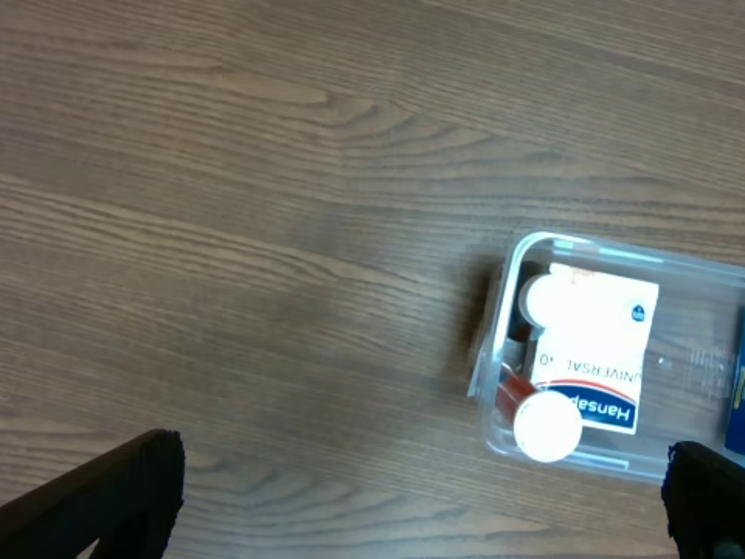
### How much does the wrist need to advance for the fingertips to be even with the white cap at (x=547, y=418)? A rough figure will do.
approximately 12 cm

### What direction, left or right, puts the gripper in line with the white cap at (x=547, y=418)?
right

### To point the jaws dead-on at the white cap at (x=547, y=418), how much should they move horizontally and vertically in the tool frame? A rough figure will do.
6 cm right, 10 cm down

